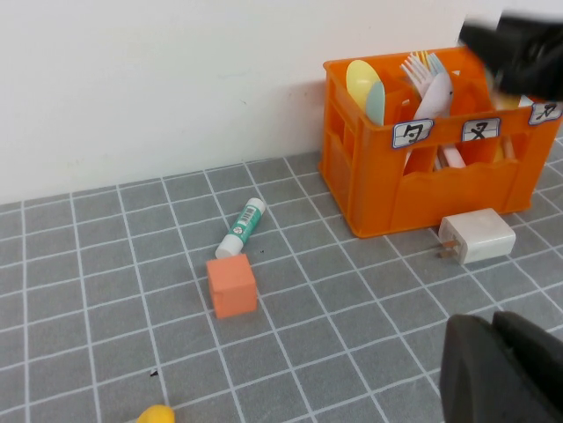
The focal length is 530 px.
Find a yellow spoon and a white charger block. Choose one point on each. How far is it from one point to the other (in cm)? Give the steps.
Yellow spoon: pixel (361, 81), depth ≈ 50.7 cm
White charger block: pixel (474, 236), depth ≈ 51.1 cm
Offset in the image plane ≈ 18.3 cm
Depth offset = 51.1 − 50.7 = 0.4 cm
Straight-line distance = √(offset in the image plane² + depth offset²) = √(18.3² + 0.4²) = 18.3 cm
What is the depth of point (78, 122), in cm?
56.4
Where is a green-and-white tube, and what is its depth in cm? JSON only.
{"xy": [241, 227], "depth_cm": 53.4}
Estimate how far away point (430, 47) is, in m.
0.64
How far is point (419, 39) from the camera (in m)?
0.63
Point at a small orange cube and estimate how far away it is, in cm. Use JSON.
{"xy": [232, 286], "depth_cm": 44.8}
